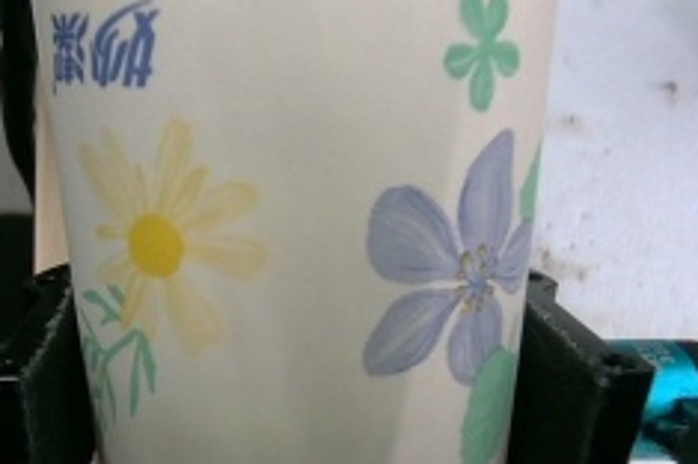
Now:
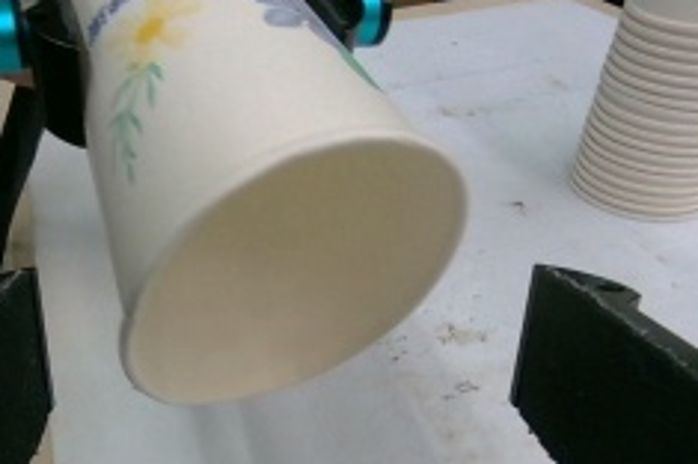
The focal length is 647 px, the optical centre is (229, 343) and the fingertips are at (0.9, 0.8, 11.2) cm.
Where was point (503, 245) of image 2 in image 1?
[636, 146]
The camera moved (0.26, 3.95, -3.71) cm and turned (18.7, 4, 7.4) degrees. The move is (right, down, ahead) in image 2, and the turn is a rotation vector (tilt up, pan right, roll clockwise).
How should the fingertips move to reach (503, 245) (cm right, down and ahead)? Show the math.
Same point in image 1: (636, 146)
Lens distortion: small
Without the rotation = (636, 146) rotated by (-18.7, -4, -7.4) degrees = (543, 323)
Disparity in y = 323 − 245 = 78 px
Pixels from centre = 323 − 343 = -20 px
Depth = (focal length × move down − pixels from centre × move ahead) ÷ disparity = (647 × 3.95 − (-20) × (-3.71)) ÷ 78 = (2555.65 − 74.2) ÷ 78 = 2481.45 ÷ 78 = 31.8 cm
Right of the camera = (x − centre x) × depth ÷ focal length = (503 − 229) × 31.8 ÷ 647 = 13.5 cm
Down from the camera = (y − centre y) × depth ÷ focal length = (245 − 343) × 31.8 ÷ 647 = -4.8 cm
From the fingertips = (right, down, depth) − fingertips = (13.5, -4.8, 31.8) − (0.9, 0.8, 11.2) = (12.6, -5.6, 20.6) cm
If I closed now, would that point be between the fingertips? no
